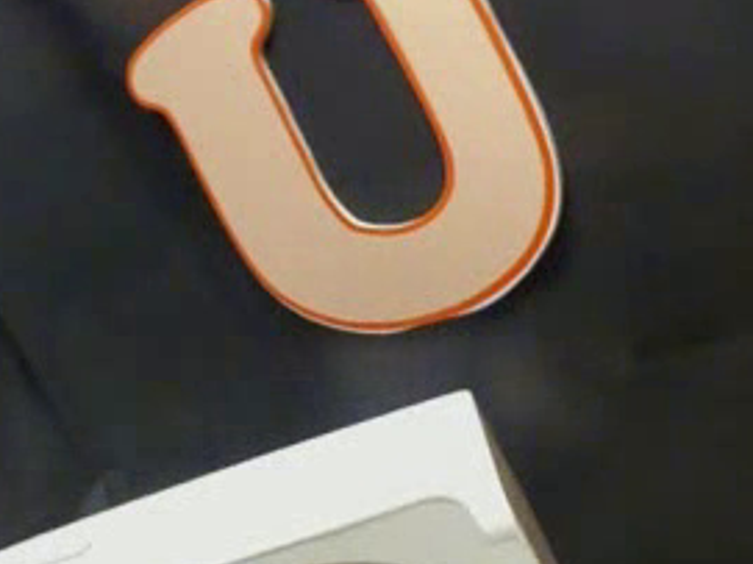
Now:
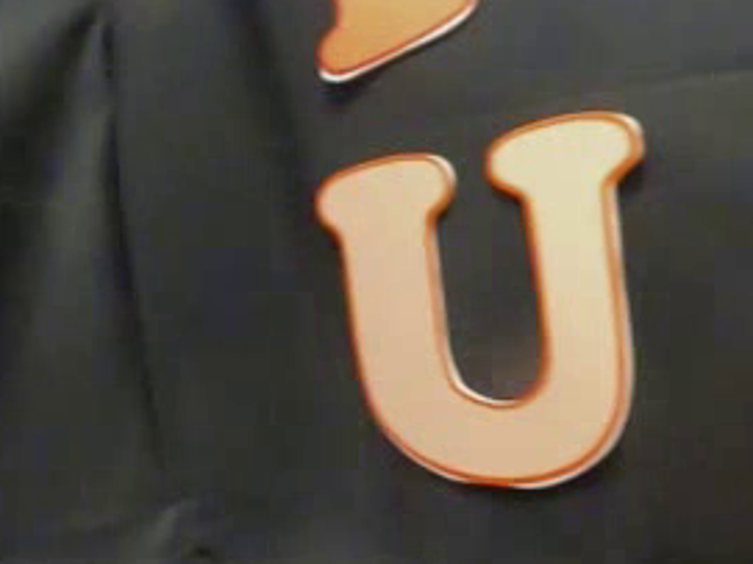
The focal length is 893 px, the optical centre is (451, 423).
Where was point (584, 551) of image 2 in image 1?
[572, 362]
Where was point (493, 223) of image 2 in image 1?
[329, 27]
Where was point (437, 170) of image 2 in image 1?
out of view
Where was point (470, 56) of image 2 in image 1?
out of view
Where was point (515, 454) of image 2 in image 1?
[449, 274]
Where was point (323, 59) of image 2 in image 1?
out of view
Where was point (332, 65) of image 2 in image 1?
out of view
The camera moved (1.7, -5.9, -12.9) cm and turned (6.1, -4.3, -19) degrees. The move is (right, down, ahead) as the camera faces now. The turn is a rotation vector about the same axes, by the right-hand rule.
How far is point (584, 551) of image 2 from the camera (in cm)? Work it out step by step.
Same point in image 1: (572, 362)
Lens distortion: too large to triangulate
Estimated depth ≈ 68.1 cm
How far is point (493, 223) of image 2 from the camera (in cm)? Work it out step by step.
Same point in image 1: (329, 27)
Lens distortion: too large to triangulate
Estimated depth ≈ 67.9 cm
